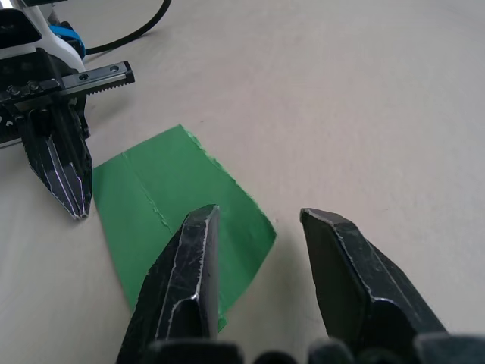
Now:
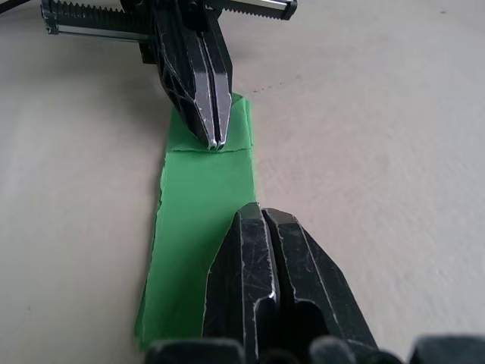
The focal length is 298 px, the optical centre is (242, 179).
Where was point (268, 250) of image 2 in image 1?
on the gripper
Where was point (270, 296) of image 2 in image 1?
on the gripper
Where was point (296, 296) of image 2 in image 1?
on the gripper
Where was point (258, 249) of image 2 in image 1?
on the gripper
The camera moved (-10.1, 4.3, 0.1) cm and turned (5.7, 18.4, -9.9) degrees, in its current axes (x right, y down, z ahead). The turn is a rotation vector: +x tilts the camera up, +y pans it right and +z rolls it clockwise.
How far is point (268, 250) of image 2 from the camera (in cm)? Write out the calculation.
In image 1: it moves with the camera, so can't triangulate
Depth ≈ 6.8 cm
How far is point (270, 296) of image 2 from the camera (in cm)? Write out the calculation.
In image 1: it moves with the camera, so can't triangulate
Depth ≈ 5.8 cm
